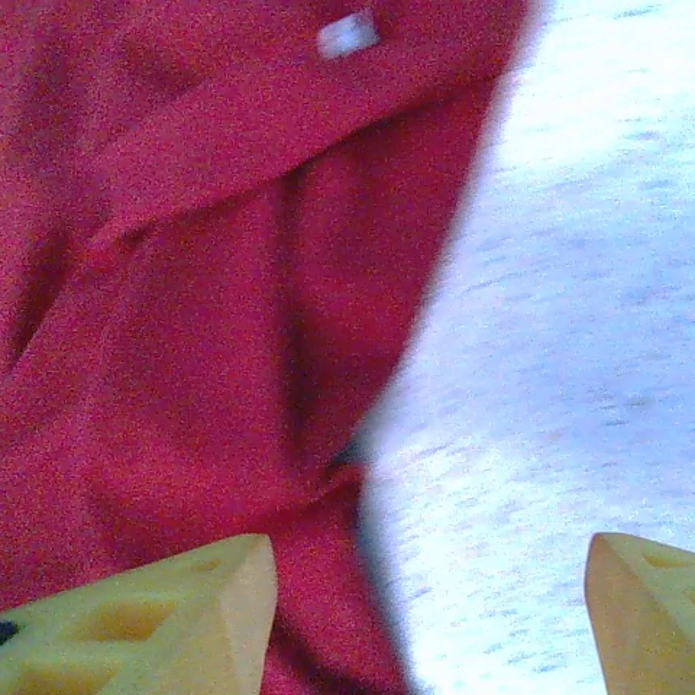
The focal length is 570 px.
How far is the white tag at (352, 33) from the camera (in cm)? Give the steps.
Real span ≈ 2.1 cm
Opposite edges: (317, 47), (374, 25)
Span in pixels = √((374 - 317)² + (47 - 25)²) = 61 px
Depth = focal length · real span / span in pixels = 570 · 2.1 / 61 = 19.6 cm
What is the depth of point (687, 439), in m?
0.160
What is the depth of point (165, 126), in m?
0.193
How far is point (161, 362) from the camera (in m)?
0.169
